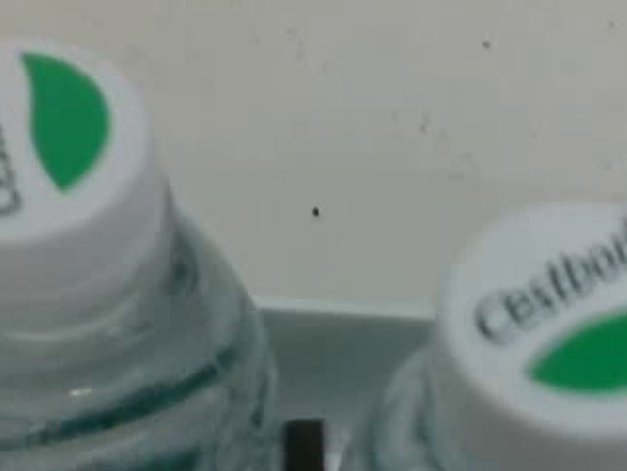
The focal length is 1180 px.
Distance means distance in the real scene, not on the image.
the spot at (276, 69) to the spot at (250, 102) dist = 2 centimeters
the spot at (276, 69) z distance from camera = 42 centimeters
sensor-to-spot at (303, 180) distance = 39 centimeters
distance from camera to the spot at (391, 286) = 37 centimeters
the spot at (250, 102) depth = 41 centimeters
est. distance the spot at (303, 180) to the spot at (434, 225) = 5 centimeters
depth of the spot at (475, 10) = 44 centimeters
